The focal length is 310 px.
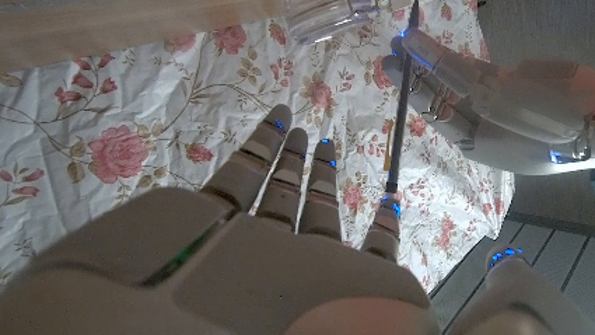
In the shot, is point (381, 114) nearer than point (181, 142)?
No

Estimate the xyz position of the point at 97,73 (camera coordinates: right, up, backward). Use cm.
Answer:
(-29.9, 13.4, -55.0)

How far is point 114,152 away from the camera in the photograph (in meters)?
0.569

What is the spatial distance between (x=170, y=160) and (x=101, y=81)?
0.484ft

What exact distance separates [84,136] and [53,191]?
84 mm

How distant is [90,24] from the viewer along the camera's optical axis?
39.3cm

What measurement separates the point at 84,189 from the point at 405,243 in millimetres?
734

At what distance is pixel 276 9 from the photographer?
0.583 m

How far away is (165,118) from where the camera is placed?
0.600 metres

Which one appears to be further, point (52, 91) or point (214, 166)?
point (214, 166)

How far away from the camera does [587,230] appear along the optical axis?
1715 mm

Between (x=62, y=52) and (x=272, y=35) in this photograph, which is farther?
(x=272, y=35)

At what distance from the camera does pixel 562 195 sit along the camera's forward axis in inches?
69.65

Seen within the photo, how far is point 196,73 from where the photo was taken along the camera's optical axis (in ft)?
2.011

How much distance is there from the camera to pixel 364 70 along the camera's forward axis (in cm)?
75.1

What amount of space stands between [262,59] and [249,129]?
0.134 metres

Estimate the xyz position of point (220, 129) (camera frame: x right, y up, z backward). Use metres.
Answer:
(-0.138, 0.067, -0.633)
